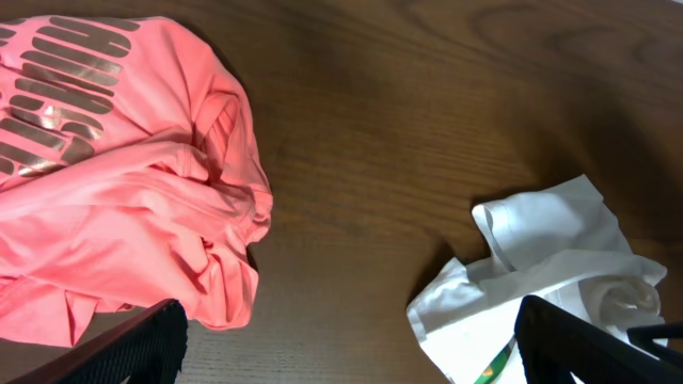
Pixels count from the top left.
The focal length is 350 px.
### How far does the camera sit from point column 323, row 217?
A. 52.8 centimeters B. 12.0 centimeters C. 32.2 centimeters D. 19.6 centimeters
C.

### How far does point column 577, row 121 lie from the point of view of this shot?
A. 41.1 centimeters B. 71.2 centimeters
A.

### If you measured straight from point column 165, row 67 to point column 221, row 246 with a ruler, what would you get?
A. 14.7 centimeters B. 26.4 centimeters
A.

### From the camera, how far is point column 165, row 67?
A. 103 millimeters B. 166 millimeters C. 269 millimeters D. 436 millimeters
C.

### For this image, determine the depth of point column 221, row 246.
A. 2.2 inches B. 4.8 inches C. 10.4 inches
C.

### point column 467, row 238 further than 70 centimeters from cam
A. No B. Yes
A.

